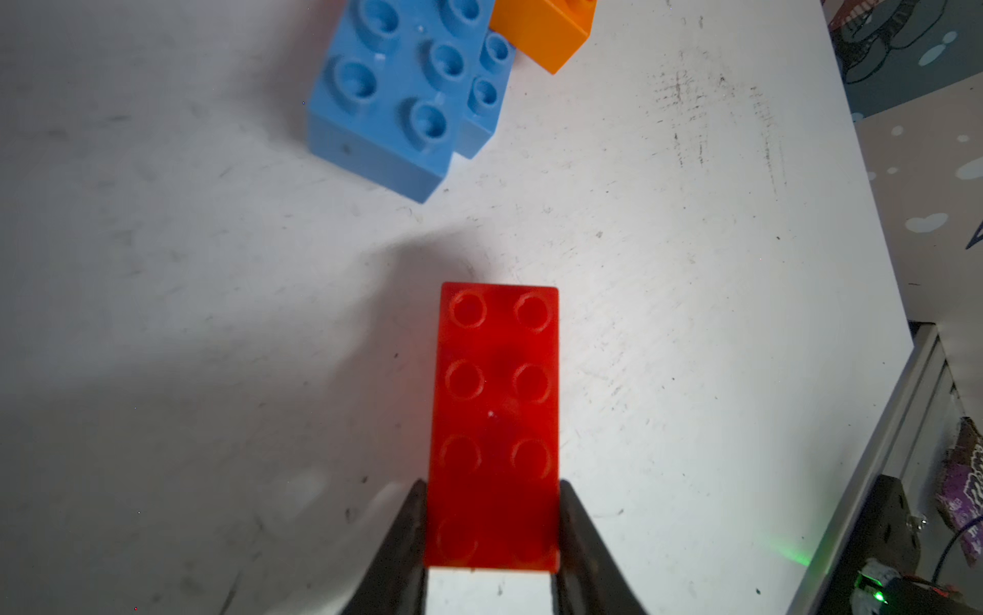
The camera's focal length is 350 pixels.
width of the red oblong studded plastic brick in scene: 1.2 in
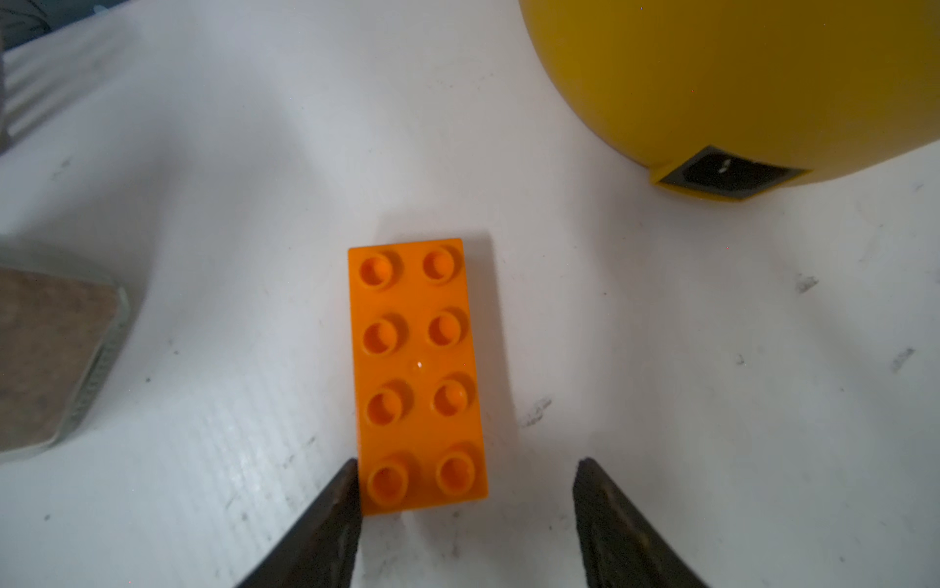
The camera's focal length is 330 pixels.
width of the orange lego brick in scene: 1.2 in
